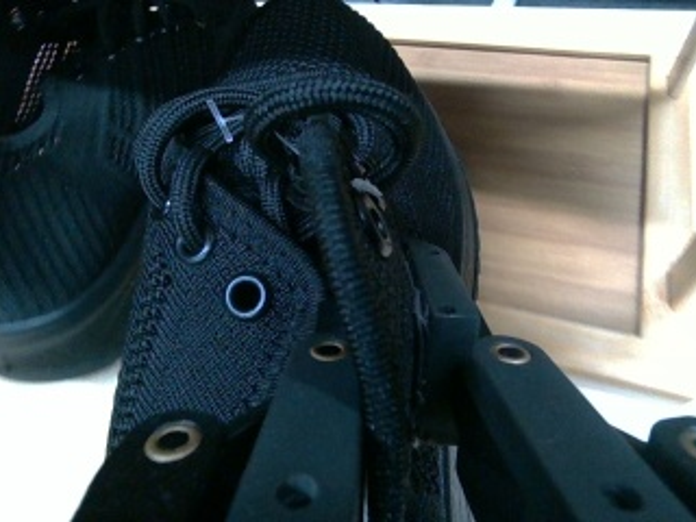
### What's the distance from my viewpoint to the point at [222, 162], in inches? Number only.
4.1

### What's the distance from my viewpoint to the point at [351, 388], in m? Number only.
0.068

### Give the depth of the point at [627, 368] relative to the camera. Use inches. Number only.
7.1

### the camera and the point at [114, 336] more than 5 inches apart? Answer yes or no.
yes

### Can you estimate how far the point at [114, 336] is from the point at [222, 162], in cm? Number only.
14.1

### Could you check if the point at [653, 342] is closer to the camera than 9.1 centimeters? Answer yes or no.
no

